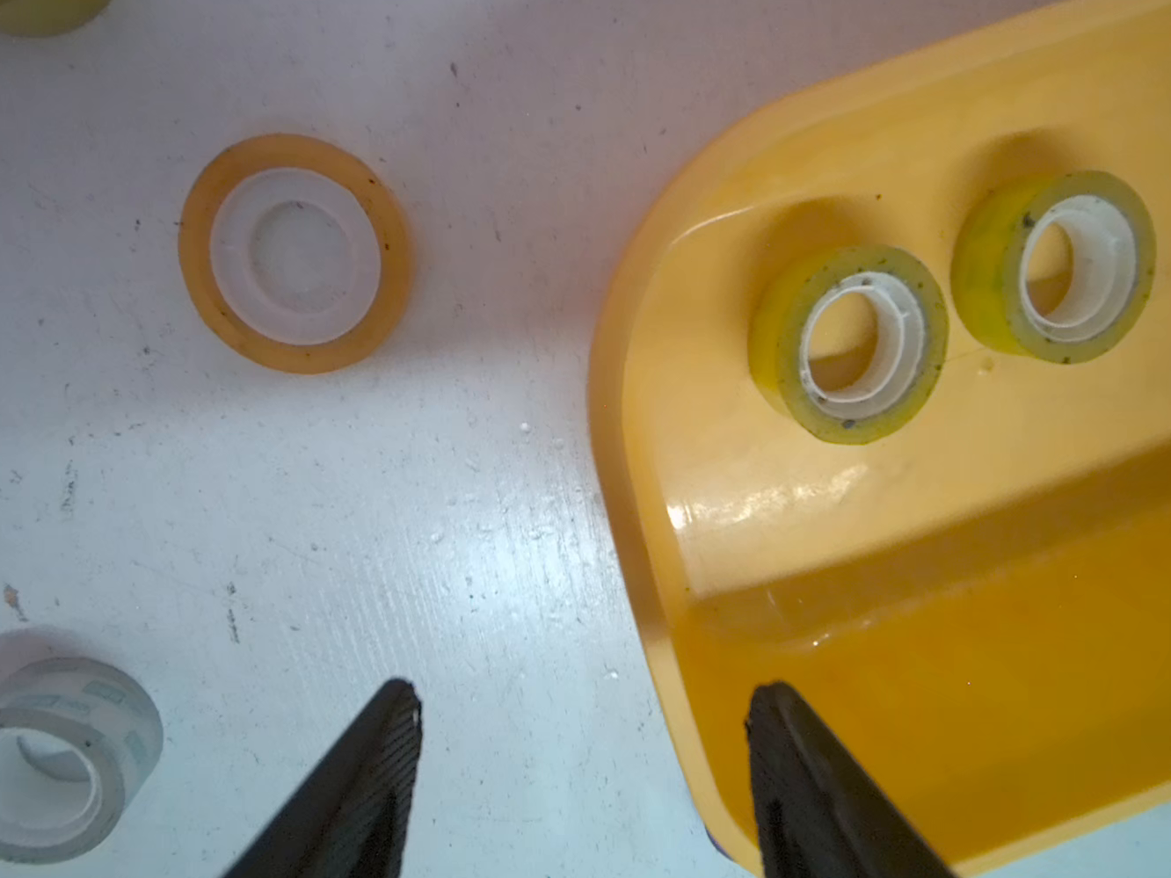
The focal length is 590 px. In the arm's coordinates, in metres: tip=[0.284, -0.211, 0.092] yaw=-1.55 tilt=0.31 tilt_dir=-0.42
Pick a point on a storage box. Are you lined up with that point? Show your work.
Storage box: pixel (765, 503)
Where the gripper would land: (542, 512)
Offset right in the image: about 0.068 m
Offset up in the image: about 0.000 m
Image right, in the arm's axes = (cos(yaw), sin(yaw)) = (cos(-1.55), sin(-1.55)) = (0.021, -1.000)
Image up, in the arm's axes = (-sin(yaw), cos(yaw)) = (1.000, 0.021)
Move = offset right * image right + offset up * image up = 0.068 * (0.021, -1.000) + 0.000 * (1.000, 0.021) = (0.001, -0.068) m
Target = tip + move = (0.284, -0.211) + (0.001, -0.068) = (0.285, -0.279) m
Length of the move = sqrt(0.001^2 + (-0.068)^2) = 0.068 m
Lined up (within 0.02 m)? 0.068 >= 0.02, so no
